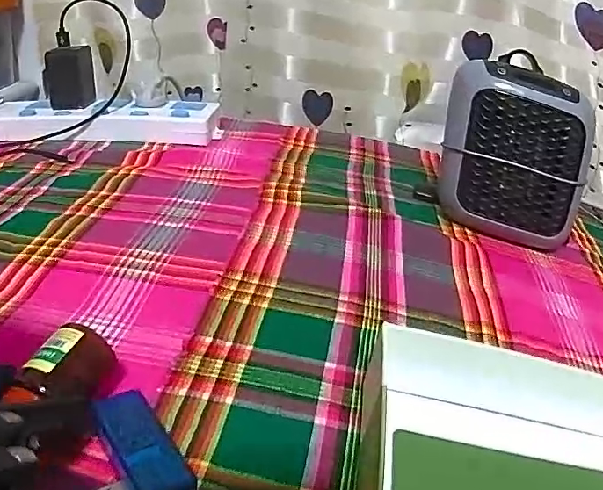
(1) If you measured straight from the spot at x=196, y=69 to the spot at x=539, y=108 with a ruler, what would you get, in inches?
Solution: 20.6 inches
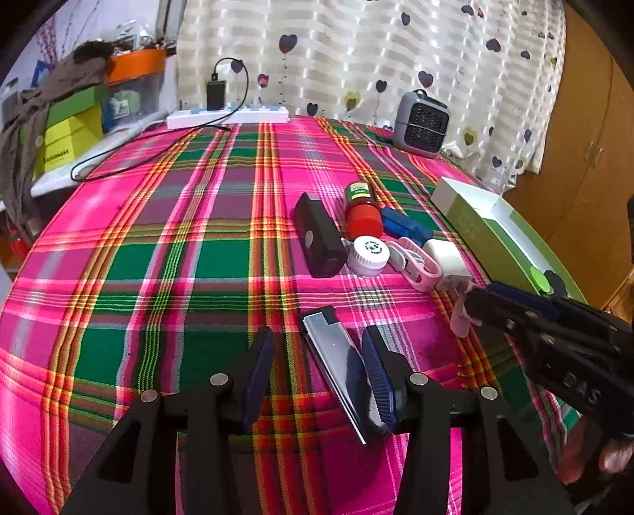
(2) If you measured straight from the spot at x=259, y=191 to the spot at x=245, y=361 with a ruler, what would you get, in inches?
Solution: 7.2 inches
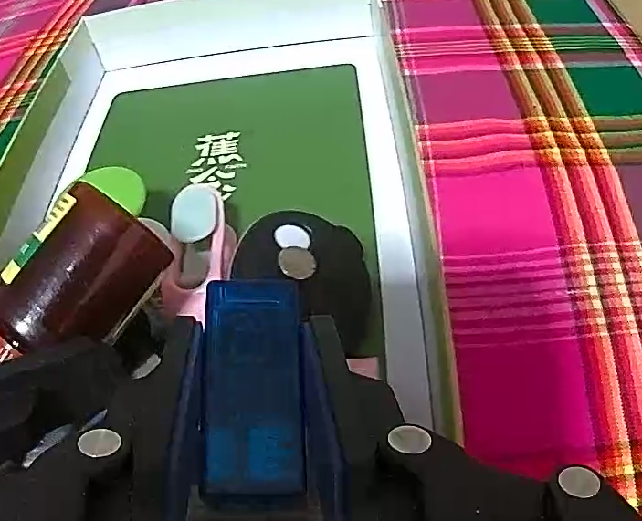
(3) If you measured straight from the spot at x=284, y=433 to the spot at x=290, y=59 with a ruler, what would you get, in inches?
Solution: 7.6 inches
